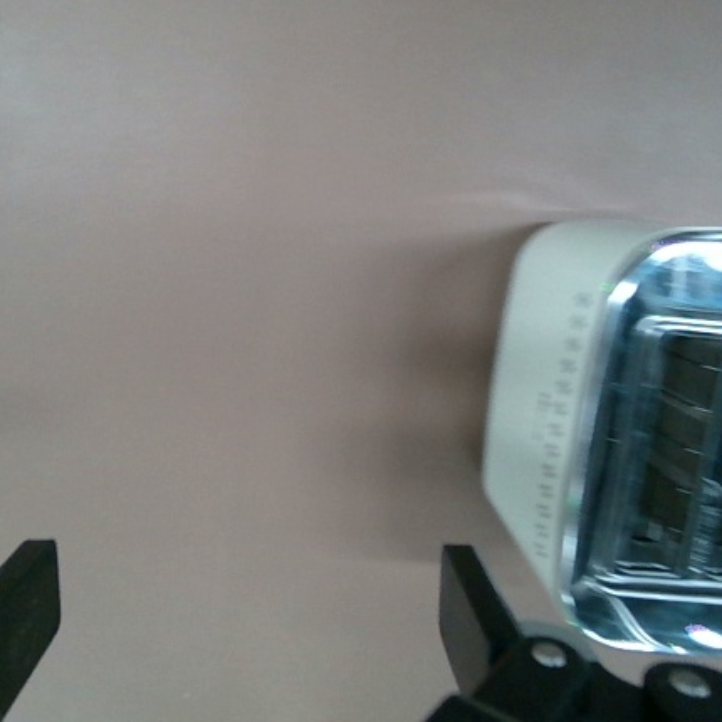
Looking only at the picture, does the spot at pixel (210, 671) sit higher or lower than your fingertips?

Lower.

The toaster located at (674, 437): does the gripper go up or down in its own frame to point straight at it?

Down.

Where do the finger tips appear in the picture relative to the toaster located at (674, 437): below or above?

Below.

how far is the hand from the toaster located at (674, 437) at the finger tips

About 12.1 inches.

